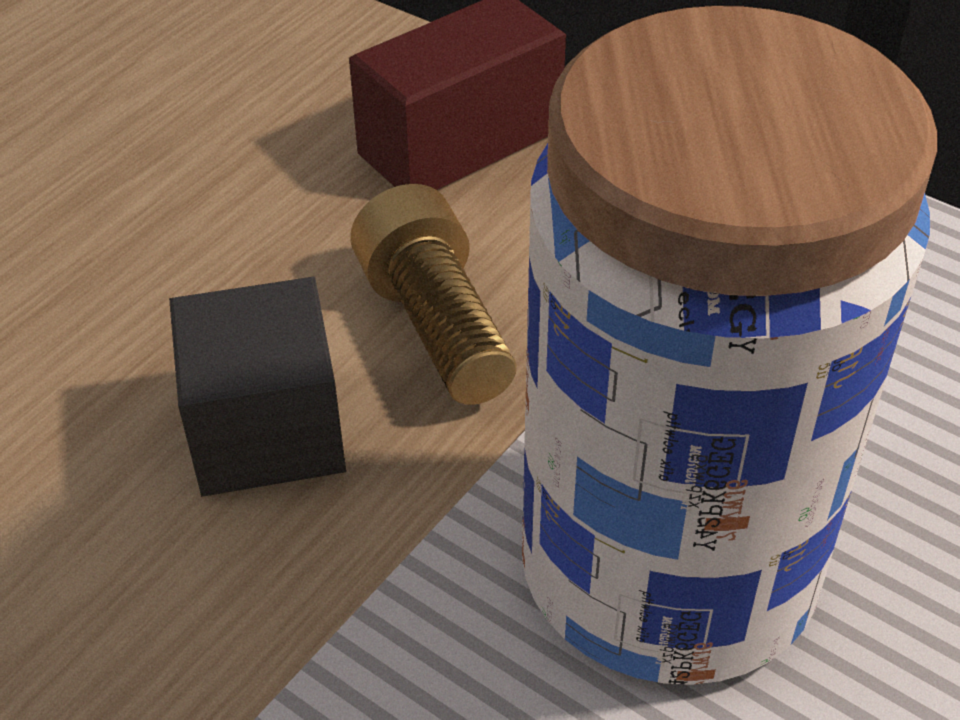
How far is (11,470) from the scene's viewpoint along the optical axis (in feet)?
1.192

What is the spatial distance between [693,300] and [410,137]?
0.666 feet

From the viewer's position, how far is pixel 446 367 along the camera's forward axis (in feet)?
1.190

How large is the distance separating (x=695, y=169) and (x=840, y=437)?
64 millimetres

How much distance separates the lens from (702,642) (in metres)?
0.297

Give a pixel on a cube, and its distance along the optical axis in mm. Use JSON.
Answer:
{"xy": [256, 386], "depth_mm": 332}

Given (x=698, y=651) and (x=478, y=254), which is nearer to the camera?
(x=698, y=651)

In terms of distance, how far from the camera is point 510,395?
0.380 metres

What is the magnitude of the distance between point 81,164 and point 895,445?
0.268 meters

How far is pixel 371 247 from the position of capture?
38.6 cm

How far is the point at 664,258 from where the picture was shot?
8.82 inches

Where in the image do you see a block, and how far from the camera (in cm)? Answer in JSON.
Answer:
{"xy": [456, 92], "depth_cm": 41.6}

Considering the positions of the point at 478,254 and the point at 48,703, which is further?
the point at 478,254

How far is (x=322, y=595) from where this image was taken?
33.6 cm

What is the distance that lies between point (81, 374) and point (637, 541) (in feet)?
0.603

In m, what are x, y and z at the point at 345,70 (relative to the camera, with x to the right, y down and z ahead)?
(-0.047, -0.101, 0.484)

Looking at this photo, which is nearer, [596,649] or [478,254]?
[596,649]

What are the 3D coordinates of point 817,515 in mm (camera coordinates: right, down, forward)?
(67, 31, 276)

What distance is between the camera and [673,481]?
0.258 meters
